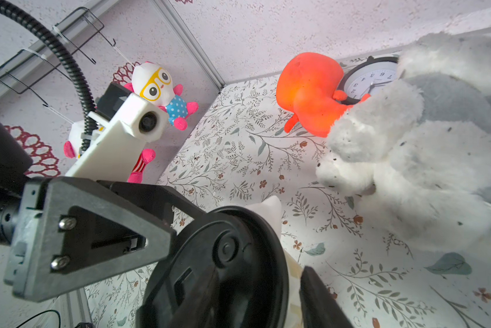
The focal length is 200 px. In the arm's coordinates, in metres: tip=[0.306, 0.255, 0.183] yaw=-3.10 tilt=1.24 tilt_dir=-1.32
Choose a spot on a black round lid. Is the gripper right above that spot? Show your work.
Black round lid: at (230, 240)
Going straight down, the gripper lands at: (261, 279)
Gap right in the picture: about -0.017 m
Gap up in the picture: about 0.019 m
Picture right, in the arm's axes = (cos(yaw), sin(yaw)) = (cos(-3.10), sin(-3.10)) = (-0.999, -0.042)
Picture up, in the arm's axes = (-sin(yaw), cos(yaw)) = (0.042, -0.999)
Move = gap right * picture right + gap up * picture up = -0.017 * (-0.999, -0.042) + 0.019 * (0.042, -0.999) = (0.018, -0.018) m
New position = tip + move = (0.306, 0.255) + (0.018, -0.018) = (0.324, 0.237) m
Length of the move = sqrt(0.018^2 + (-0.018)^2) = 0.025 m
Lined up (within 0.02 m)? 0.025 >= 0.02, so no
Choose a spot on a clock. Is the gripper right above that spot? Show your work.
Clock: at (374, 71)
Going straight down, the gripper lands at: (261, 279)
Gap right in the picture: about 0.143 m
Gap up in the picture: about 0.320 m
Picture right, in the arm's axes = (cos(yaw), sin(yaw)) = (cos(-3.10), sin(-3.10)) = (-0.999, -0.042)
Picture up, in the arm's axes = (-sin(yaw), cos(yaw)) = (0.042, -0.999)
Move = gap right * picture right + gap up * picture up = 0.143 * (-0.999, -0.042) + 0.320 * (0.042, -0.999) = (-0.129, -0.326) m
New position = tip + move = (0.306, 0.255) + (-0.129, -0.326) = (0.177, -0.071) m
Length of the move = sqrt((-0.129)^2 + (-0.326)^2) = 0.351 m
Lined up (within 0.02 m)? 0.351 >= 0.02, so no
